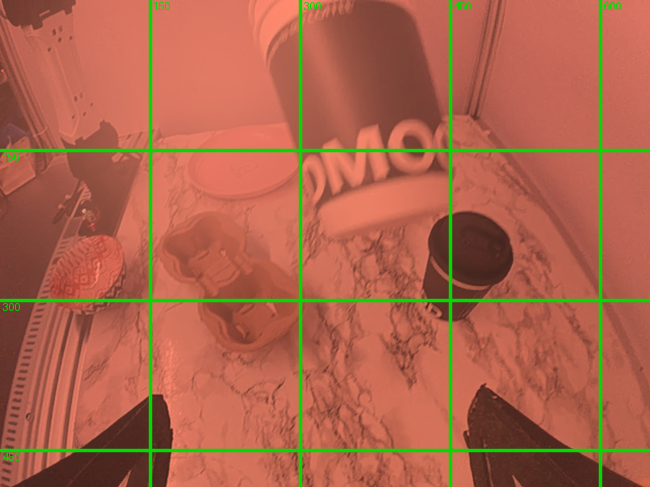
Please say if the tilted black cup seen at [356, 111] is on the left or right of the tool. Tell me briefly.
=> The answer is right.
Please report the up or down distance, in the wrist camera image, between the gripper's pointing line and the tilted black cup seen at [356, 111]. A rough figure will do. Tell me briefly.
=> I'd say 77 mm up.
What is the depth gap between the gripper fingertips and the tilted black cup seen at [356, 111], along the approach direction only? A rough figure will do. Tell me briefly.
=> Roughly 69 mm.
